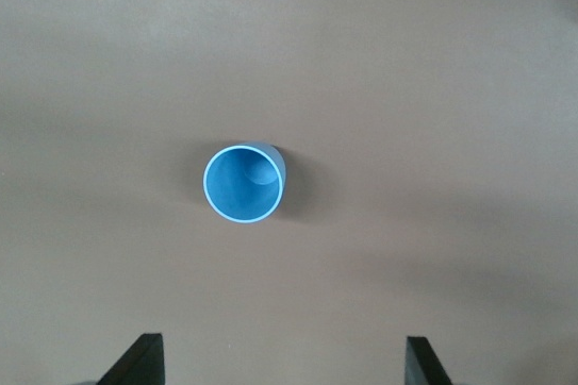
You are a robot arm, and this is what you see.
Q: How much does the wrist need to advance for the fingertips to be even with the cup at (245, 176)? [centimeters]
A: Still 35.4 cm.
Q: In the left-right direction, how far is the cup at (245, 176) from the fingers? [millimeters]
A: It comes to 73 mm to the left.
